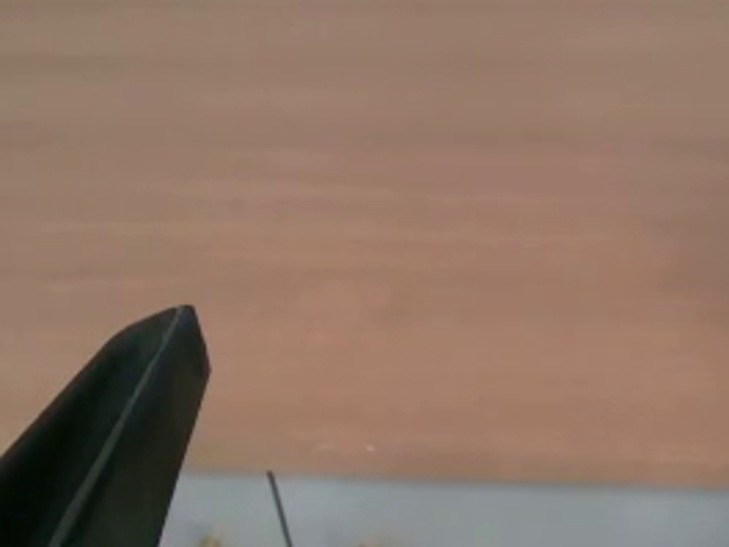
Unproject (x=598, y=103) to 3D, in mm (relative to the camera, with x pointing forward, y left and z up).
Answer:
(609, -159, 115)

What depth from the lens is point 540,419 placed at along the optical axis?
0.375m

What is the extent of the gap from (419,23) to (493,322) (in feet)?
1.240

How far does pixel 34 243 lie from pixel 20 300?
0.167ft

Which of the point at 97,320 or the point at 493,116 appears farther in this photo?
the point at 493,116

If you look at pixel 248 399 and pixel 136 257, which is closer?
pixel 248 399

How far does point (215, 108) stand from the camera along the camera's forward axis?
63.0cm

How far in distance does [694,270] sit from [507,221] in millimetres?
105

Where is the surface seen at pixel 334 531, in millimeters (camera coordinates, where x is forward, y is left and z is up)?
(432, 14, -126)

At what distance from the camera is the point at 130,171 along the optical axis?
1.862 ft

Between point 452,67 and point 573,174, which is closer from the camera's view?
point 573,174

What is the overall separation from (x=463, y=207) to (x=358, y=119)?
0.128 meters

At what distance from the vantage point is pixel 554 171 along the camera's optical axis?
53.8 centimetres

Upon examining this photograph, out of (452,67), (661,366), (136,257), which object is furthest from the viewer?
(452,67)

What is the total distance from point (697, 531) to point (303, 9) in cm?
54.1

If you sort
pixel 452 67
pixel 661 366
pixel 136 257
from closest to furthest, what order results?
pixel 661 366, pixel 136 257, pixel 452 67

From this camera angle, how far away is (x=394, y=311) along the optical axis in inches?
17.35

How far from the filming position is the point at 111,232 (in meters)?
0.515

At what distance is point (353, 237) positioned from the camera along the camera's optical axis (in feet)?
1.621

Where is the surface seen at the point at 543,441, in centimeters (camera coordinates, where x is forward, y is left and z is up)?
(36.5, -7.5, -7.0)

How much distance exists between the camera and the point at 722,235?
47.4cm

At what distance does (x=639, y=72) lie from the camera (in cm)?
64.2

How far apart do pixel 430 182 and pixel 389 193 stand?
2.7 centimetres
